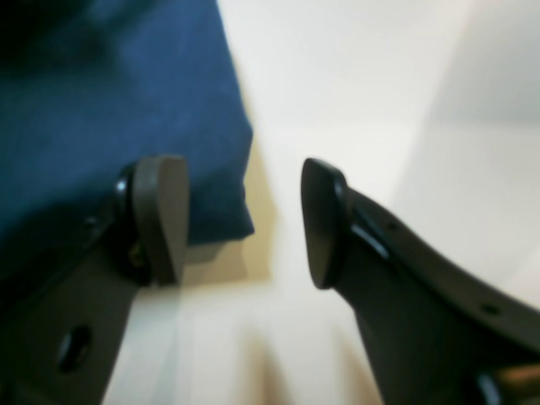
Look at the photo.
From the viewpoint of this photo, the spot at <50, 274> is 59 millimetres away.
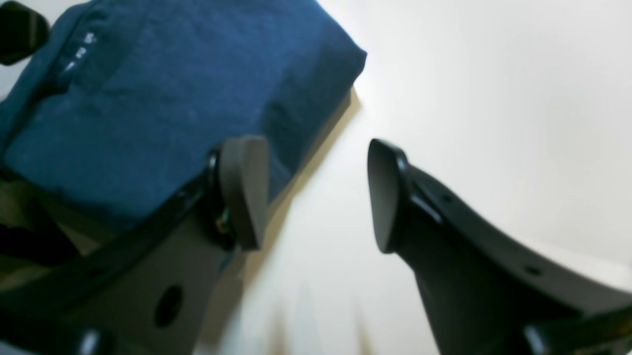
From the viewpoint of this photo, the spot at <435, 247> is 71 millimetres away.
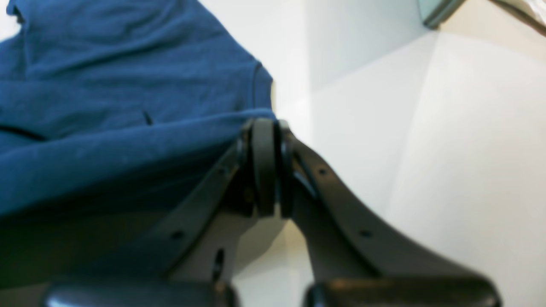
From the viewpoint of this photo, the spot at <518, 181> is 271 millimetres away.
